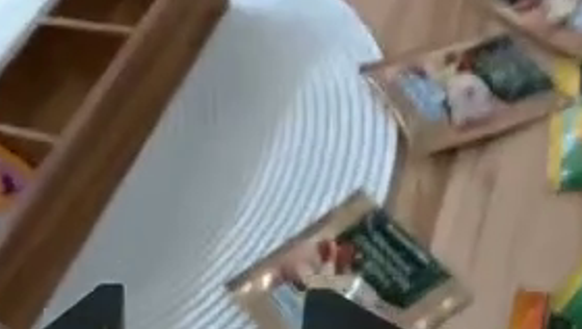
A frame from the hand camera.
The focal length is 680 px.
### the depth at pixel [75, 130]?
30.6 cm

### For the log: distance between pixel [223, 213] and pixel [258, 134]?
5.1 cm

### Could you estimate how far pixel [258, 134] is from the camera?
35.2 cm

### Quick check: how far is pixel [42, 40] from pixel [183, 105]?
8.8 cm

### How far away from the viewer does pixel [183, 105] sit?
37.5 cm

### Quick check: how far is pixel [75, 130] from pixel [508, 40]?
22.1 cm

